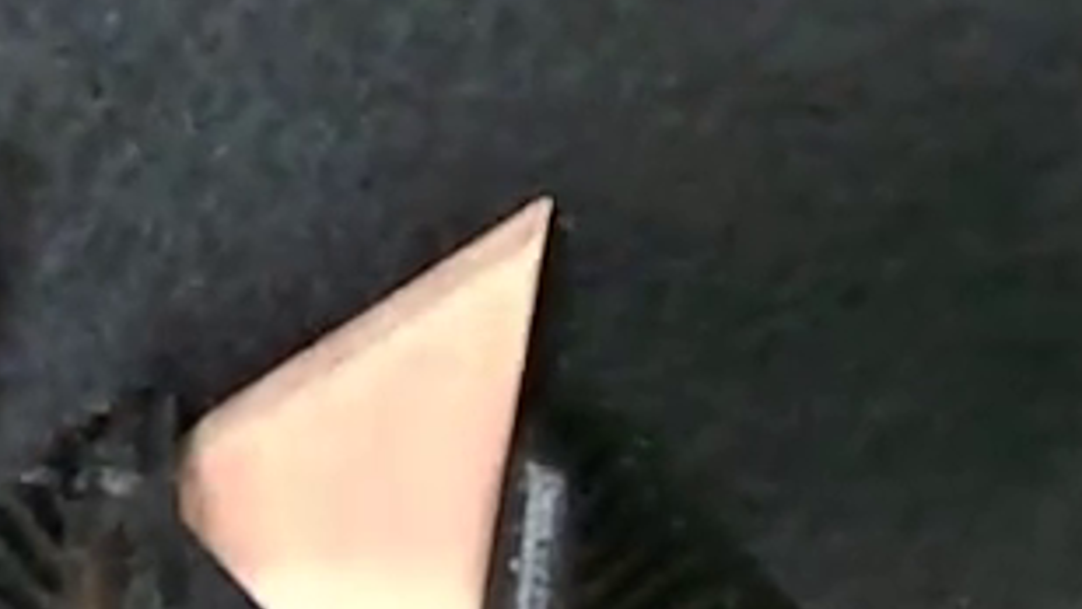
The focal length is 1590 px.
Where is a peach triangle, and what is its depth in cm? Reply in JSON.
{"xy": [386, 509], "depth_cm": 12.0}
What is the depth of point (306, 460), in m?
0.119
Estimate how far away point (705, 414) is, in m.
0.123
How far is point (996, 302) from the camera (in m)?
0.118
